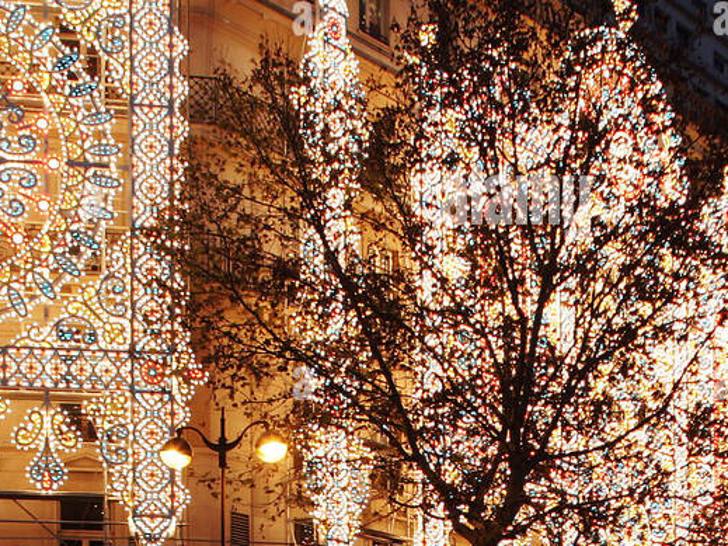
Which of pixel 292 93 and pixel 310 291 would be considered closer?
pixel 310 291

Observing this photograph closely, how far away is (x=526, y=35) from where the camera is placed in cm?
3464

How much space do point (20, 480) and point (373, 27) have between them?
14201 millimetres

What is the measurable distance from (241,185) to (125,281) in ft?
14.7

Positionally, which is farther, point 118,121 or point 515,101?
point 118,121

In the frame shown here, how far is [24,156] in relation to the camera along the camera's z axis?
41114mm

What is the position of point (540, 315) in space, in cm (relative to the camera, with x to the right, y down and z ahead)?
(274, 65, 3302)

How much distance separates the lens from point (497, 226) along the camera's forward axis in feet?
109

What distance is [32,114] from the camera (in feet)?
136

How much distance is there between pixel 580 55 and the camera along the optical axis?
3402cm

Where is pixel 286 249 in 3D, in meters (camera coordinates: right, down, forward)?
(-1.42, -0.44, 39.60)

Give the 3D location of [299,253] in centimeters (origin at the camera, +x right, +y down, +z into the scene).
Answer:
(-117, -36, 3915)

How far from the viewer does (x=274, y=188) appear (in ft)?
118

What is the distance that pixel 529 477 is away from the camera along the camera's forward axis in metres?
33.0

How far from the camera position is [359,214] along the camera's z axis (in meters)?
34.7

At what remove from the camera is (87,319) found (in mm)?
40752

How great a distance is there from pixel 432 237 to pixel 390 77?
1578cm

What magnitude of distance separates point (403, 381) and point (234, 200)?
445 cm

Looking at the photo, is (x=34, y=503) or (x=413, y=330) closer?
(x=413, y=330)

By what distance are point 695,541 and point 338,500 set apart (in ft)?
27.2

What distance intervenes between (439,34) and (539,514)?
7.81m
